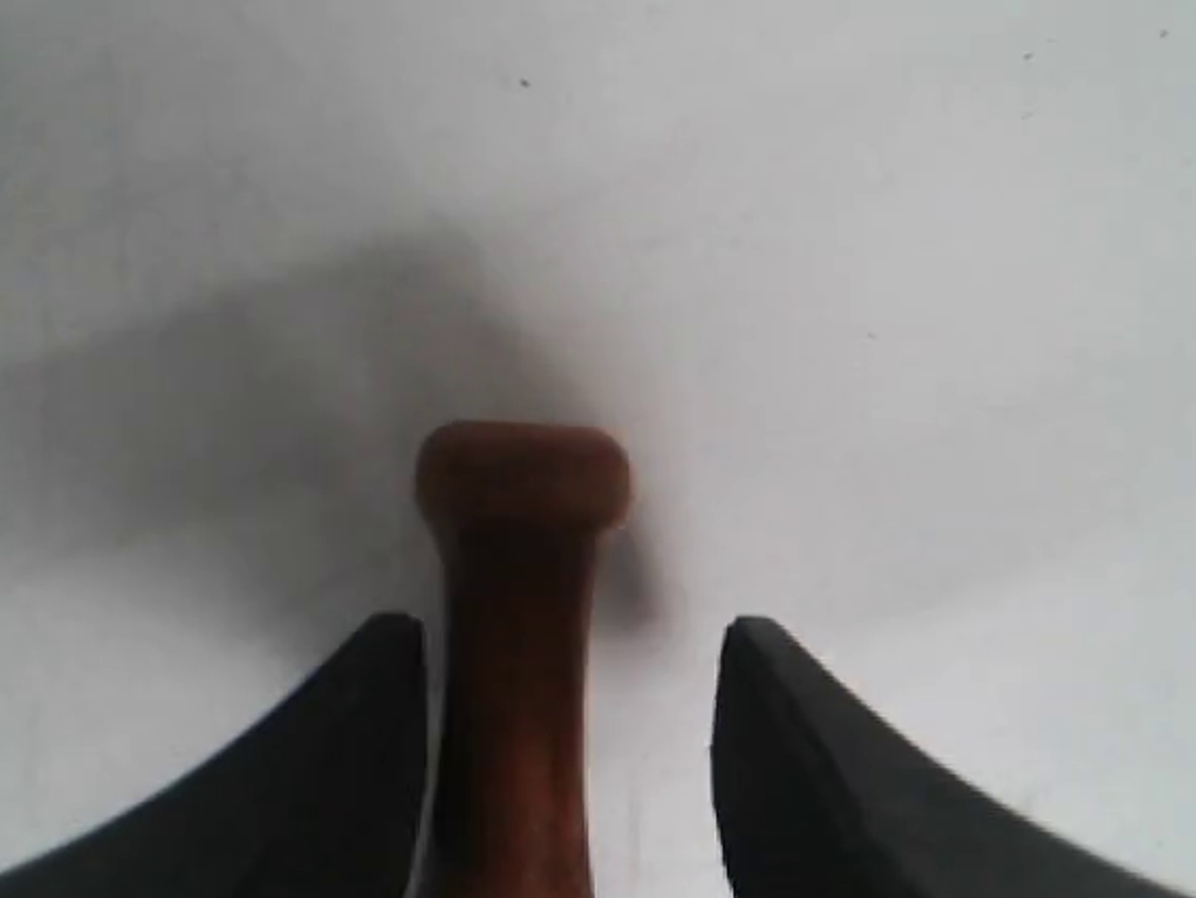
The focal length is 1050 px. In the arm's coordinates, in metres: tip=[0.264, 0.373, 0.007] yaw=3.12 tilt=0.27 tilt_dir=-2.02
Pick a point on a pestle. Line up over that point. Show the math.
Pestle: pixel (514, 626)
Going straight down, the gripper lands at: (572, 747)
Offset right in the image ≈ -0.007 m
Offset up in the image ≈ 0.016 m
Image right, in the arm's axes = (cos(yaw), sin(yaw)) = (cos(3.12), sin(3.12)) = (-1.000, 0.022)
Image up, in the arm's axes = (-sin(yaw), cos(yaw)) = (-0.022, -1.000)
Move = offset right · image right + offset up · image up = -0.007 · (-1.000, 0.022) + 0.016 · (-0.022, -1.000) = (0.007, -0.016) m
New position = tip + move = (0.264, 0.373) + (0.007, -0.016) = (0.271, 0.357) m
Length of the move = √(0.007² + (-0.016)²) = 0.017 m
Already lined up (within 0.02 m)? 0.017 < 0.02, so yes
